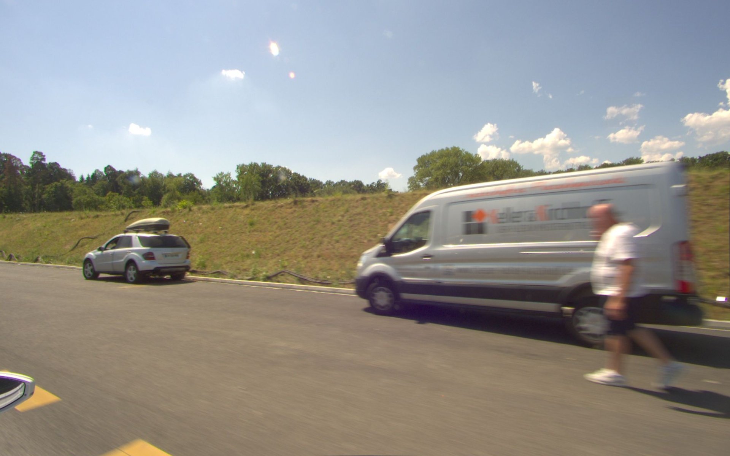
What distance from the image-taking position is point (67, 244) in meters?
26.6

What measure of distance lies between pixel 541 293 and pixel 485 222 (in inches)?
54.1

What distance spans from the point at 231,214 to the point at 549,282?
62.0ft

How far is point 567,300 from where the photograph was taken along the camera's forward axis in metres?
5.44

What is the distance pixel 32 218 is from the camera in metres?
36.7

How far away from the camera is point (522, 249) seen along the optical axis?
583cm

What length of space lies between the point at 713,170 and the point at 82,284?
68.4ft

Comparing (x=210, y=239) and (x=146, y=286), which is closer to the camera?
(x=146, y=286)

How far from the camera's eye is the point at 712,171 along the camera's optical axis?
38.6ft

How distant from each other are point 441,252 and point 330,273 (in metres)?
6.77

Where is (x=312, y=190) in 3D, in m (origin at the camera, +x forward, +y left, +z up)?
(18.98, 2.68, 2.20)

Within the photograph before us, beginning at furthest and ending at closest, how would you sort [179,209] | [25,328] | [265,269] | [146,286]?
[179,209]
[265,269]
[146,286]
[25,328]

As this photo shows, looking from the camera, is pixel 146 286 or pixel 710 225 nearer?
pixel 710 225

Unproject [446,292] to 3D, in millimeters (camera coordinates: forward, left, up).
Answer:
(6618, -1432, -988)

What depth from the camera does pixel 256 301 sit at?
9.24 meters

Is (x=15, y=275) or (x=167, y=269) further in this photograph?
(x=15, y=275)

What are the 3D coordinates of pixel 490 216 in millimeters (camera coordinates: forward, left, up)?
(6168, -2067, 287)

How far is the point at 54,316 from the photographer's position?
287 inches

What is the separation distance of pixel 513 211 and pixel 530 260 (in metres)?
0.80

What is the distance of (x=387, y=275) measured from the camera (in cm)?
743

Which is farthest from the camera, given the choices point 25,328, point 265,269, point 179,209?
point 179,209

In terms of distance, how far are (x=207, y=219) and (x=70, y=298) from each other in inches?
496

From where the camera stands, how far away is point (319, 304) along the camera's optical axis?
8848 mm
